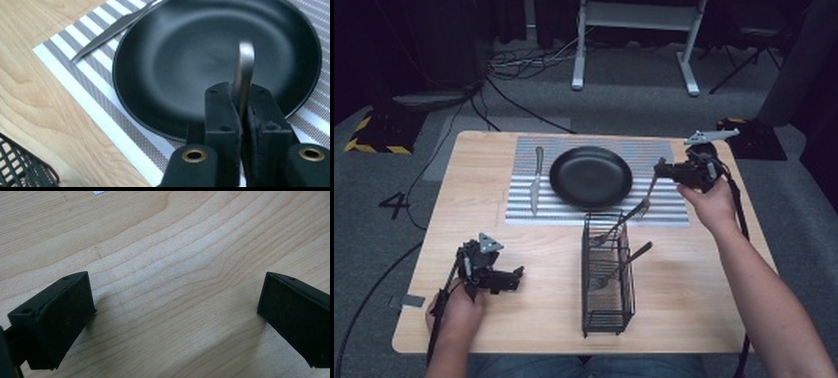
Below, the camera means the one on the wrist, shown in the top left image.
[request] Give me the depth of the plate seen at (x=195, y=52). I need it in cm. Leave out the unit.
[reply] 32.6
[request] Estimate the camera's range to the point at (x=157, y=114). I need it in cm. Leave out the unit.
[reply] 28.1
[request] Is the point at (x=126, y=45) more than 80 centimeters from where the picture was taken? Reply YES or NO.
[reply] NO.
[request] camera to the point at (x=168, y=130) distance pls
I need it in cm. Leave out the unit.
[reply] 26.0
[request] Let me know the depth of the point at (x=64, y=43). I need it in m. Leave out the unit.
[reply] 0.399
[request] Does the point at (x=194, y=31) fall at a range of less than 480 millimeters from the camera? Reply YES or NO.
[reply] YES.
